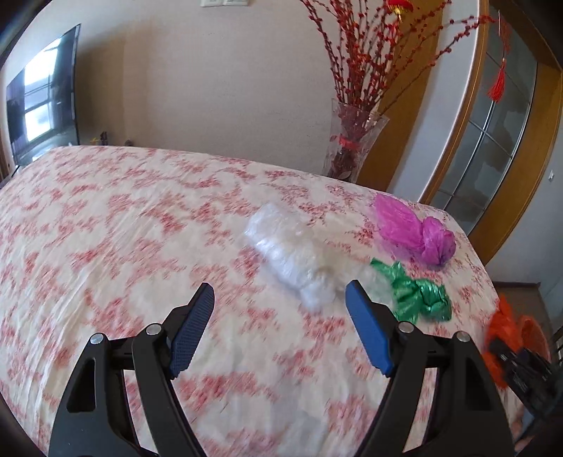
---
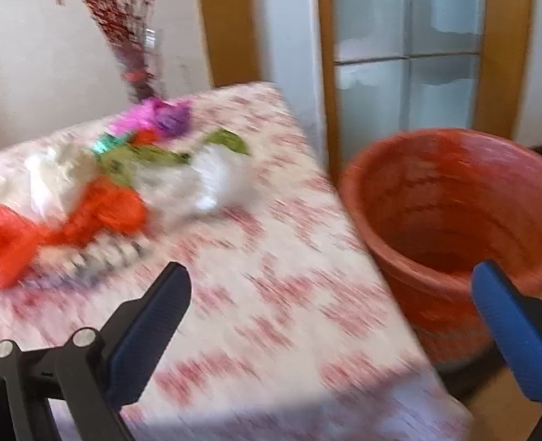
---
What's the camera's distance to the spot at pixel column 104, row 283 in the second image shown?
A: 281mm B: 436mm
A: 281mm
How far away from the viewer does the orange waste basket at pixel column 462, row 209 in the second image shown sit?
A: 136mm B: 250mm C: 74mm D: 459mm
D: 459mm
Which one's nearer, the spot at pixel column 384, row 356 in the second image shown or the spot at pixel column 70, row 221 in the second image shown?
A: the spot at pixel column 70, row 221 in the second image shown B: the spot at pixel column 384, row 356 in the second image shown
B: the spot at pixel column 384, row 356 in the second image shown
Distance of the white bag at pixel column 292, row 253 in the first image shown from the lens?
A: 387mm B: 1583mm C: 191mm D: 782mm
C: 191mm
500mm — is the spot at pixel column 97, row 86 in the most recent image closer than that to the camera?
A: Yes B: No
B: No
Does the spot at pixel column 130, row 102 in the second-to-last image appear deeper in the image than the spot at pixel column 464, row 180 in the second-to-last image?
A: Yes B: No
B: No
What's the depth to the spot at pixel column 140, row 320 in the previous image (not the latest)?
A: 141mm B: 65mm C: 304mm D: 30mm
A: 141mm
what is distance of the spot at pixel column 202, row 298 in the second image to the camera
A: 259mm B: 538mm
A: 259mm
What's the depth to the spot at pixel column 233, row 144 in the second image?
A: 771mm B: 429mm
B: 429mm
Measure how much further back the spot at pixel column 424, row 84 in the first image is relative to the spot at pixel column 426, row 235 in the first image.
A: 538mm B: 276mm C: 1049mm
B: 276mm
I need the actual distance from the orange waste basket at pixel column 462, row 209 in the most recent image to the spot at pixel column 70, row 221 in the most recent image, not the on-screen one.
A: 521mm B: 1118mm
A: 521mm
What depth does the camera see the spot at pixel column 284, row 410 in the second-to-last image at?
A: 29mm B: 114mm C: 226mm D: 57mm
B: 114mm
